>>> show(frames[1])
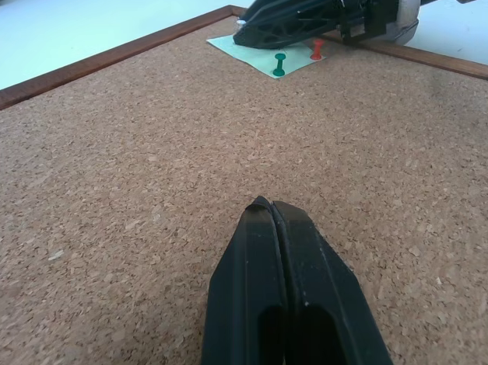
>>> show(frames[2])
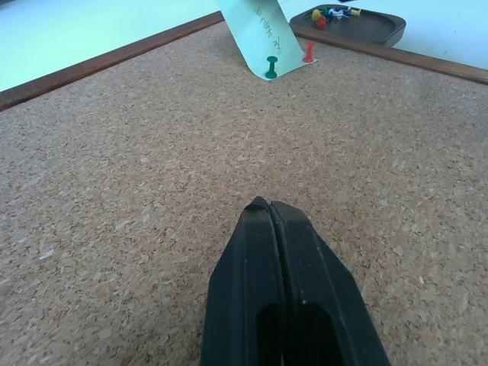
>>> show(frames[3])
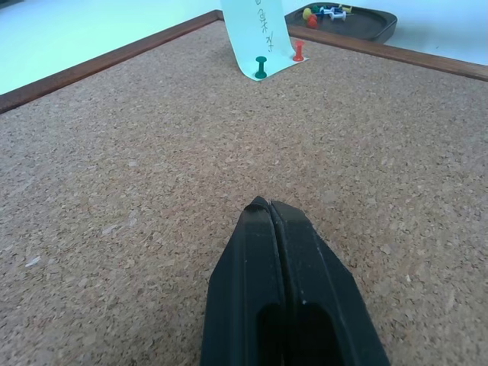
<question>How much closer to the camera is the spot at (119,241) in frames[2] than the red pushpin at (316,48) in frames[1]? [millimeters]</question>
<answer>106 millimetres</answer>
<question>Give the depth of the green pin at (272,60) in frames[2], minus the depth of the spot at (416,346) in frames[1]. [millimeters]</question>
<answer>104 millimetres</answer>
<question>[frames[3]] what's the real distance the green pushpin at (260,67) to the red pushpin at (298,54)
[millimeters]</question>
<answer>About 38 millimetres</answer>
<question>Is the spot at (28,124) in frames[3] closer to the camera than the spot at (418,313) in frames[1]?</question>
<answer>No</answer>
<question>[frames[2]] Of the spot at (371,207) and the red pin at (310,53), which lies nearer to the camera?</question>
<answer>The spot at (371,207)</answer>
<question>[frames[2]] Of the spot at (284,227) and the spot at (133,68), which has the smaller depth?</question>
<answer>The spot at (284,227)</answer>
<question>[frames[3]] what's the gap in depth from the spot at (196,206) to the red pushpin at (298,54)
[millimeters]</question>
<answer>About 91 millimetres</answer>
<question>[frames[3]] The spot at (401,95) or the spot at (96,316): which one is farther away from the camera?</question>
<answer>The spot at (401,95)</answer>
